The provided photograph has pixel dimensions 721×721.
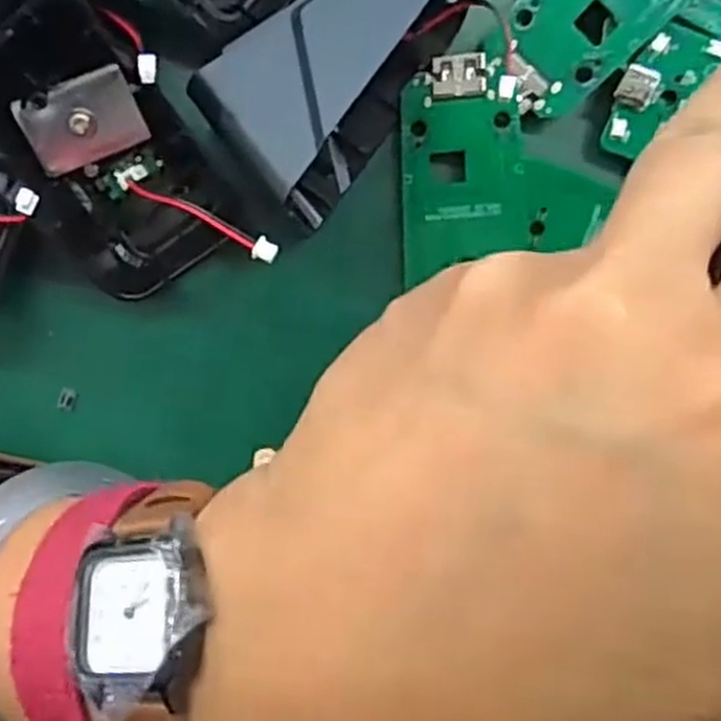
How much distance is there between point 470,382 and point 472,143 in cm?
11.1

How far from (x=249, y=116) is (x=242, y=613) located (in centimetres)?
10.6

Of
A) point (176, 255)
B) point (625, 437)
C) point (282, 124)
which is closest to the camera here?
point (625, 437)

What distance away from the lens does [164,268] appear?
0.21 m

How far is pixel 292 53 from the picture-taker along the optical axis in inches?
7.02

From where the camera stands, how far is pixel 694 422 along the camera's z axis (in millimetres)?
108

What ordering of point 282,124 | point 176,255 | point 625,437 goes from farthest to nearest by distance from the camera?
1. point 176,255
2. point 282,124
3. point 625,437

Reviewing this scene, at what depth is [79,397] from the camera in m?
0.22

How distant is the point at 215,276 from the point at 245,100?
5.2 centimetres

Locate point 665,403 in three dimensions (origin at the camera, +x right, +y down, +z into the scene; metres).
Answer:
(0.038, 0.005, 0.109)

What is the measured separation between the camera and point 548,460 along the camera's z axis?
0.372ft

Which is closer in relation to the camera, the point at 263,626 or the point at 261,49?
the point at 263,626

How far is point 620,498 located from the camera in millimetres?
111

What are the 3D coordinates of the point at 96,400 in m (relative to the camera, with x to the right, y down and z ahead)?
(-0.073, 0.011, 0.219)

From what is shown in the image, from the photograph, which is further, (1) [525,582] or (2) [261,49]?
(2) [261,49]

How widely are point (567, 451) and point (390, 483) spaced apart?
2.6cm

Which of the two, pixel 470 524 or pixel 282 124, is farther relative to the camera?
pixel 282 124

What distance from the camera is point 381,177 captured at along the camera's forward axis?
8.54 inches

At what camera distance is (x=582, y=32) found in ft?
0.69

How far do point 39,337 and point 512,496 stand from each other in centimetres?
14.9

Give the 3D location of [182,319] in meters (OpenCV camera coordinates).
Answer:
(-0.048, -0.011, 0.216)

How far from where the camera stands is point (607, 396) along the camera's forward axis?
111 mm

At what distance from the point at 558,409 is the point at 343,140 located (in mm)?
123
